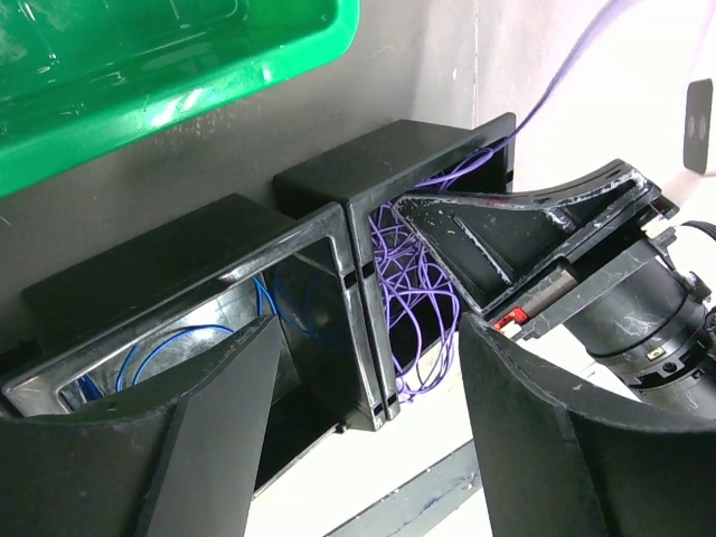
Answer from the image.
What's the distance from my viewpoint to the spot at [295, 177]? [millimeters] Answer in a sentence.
The range from the camera to the spot at [295, 177] is 223 millimeters.

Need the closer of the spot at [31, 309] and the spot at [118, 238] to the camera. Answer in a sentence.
Between the spot at [31, 309] and the spot at [118, 238], the one that comes first in depth is the spot at [31, 309].

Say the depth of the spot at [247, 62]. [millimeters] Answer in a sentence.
From the lens, the spot at [247, 62] is about 144 millimeters away.

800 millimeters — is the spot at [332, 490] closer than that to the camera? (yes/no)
Yes.

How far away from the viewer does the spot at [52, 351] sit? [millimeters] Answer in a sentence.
From the lens, the spot at [52, 351] is about 124 millimeters away.

